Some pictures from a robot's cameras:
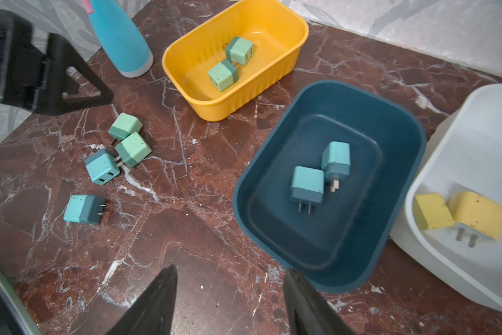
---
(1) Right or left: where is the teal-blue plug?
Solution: right
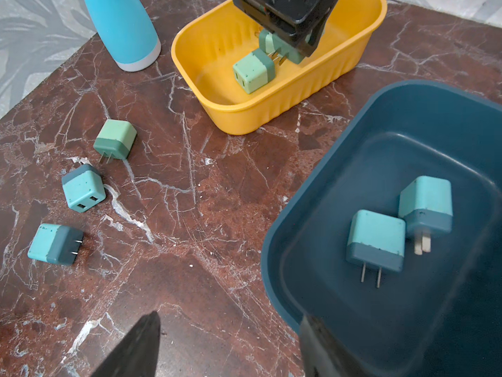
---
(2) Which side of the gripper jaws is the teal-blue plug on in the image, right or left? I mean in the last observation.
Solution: right
